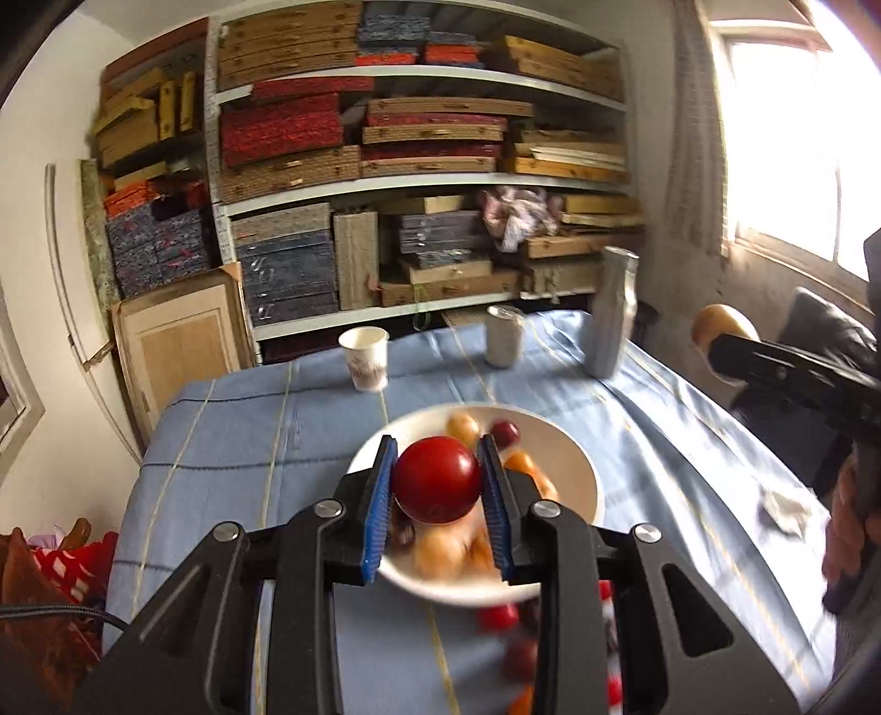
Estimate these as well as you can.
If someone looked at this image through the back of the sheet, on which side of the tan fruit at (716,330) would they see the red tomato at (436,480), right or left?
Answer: right
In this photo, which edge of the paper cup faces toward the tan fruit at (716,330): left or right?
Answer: right
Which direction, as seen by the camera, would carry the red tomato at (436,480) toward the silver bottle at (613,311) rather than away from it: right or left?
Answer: right
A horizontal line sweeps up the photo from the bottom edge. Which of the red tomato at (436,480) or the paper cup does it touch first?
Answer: the red tomato
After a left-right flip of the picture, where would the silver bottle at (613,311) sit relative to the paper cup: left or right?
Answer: left
